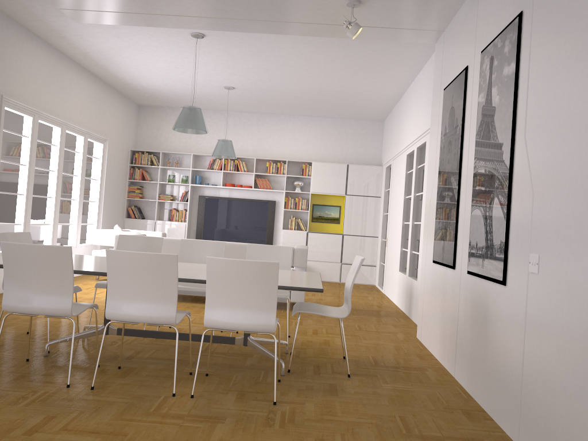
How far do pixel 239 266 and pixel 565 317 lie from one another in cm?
185

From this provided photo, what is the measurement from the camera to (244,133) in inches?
437

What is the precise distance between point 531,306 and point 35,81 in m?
6.85

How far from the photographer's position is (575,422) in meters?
2.34

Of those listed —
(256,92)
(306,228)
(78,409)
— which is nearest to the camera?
(78,409)

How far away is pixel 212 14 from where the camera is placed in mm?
5388

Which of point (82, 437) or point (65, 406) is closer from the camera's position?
point (82, 437)

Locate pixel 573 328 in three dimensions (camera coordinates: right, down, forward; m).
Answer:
(1.32, 0.56, 2.40)

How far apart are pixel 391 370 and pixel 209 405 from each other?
1.73 metres

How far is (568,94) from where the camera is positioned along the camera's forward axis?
8.60 feet

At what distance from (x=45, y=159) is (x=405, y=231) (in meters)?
5.53

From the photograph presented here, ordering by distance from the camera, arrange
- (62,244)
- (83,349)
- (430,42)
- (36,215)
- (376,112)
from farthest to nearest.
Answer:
(376,112) > (62,244) > (36,215) > (430,42) > (83,349)

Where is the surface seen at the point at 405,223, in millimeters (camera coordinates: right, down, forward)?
(1739, 215, 7926)

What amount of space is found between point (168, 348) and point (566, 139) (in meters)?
3.51

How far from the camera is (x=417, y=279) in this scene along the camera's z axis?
685cm

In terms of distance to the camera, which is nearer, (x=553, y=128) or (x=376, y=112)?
(x=553, y=128)

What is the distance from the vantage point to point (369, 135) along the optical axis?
11005mm

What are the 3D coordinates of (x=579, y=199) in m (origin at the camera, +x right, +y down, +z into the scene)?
(1.37, -0.05, 2.44)

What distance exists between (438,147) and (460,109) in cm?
81

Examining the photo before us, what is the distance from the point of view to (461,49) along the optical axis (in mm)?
4697

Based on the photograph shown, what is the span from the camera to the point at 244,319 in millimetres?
3315

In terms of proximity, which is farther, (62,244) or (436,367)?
(62,244)

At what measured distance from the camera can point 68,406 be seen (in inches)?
119
